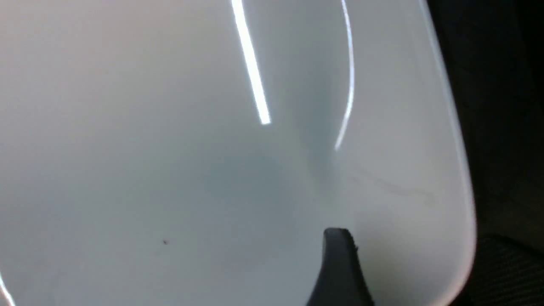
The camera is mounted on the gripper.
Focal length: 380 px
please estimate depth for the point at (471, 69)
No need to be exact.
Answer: 13 cm.
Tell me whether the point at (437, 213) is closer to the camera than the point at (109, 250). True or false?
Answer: True.
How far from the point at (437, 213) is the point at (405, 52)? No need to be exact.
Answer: 6 cm.
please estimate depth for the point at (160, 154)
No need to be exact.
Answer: 17 cm.
